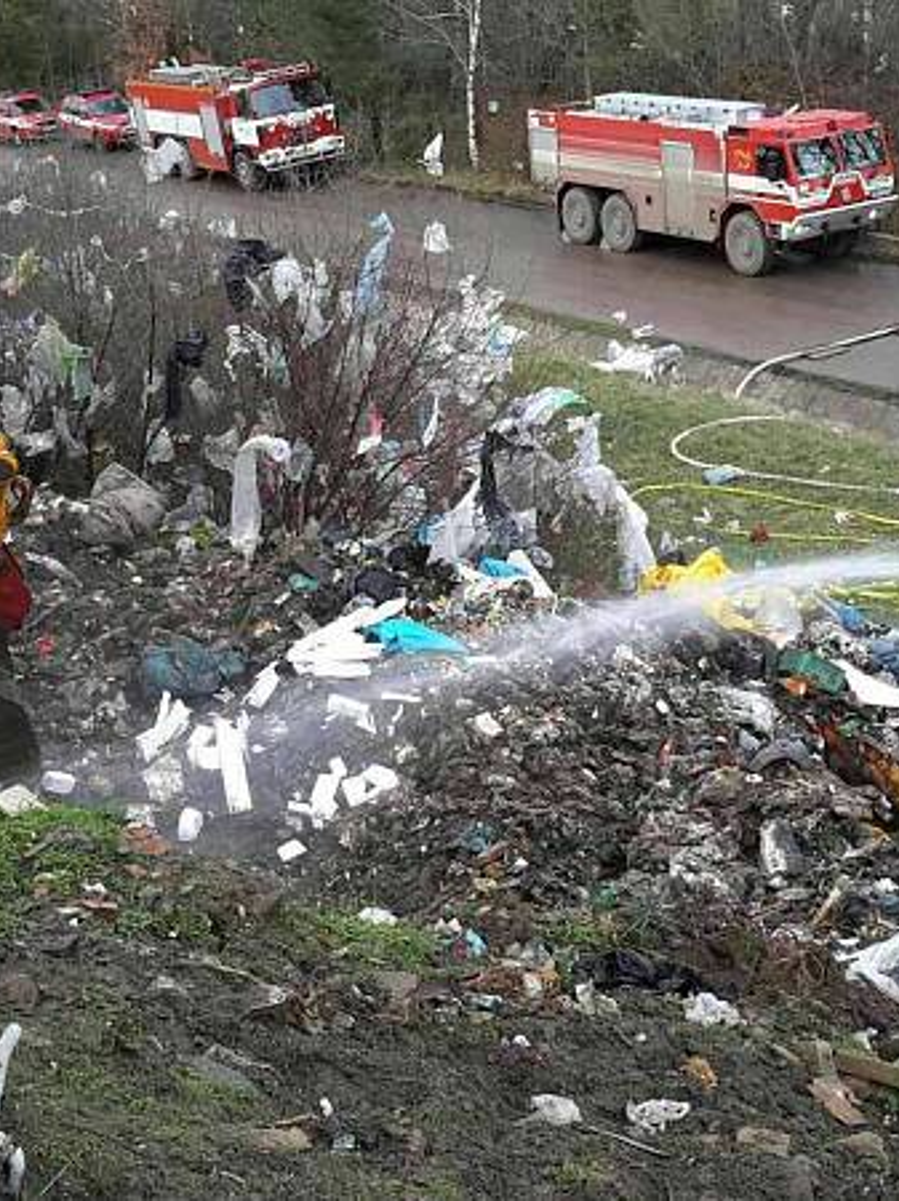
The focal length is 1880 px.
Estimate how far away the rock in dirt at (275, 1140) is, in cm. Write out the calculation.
Opposite edges: (246, 1139), (311, 1139)
Real size ≈ 18.7 cm
Apparent size = 311 − 246 = 65 px
Depth = focal length × real size / apparent size = 1880 × 18.7 / 65 = 540.9 cm
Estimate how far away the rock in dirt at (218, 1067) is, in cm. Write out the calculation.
Opposite edges: (191, 1056), (258, 1090)
Real size ≈ 23.5 cm
Apparent size = √((258 − 191)² + (1090 − 1056)²) = 75 px
Depth = focal length × real size / apparent size = 1880 × 23.5 / 75 = 589.1 cm
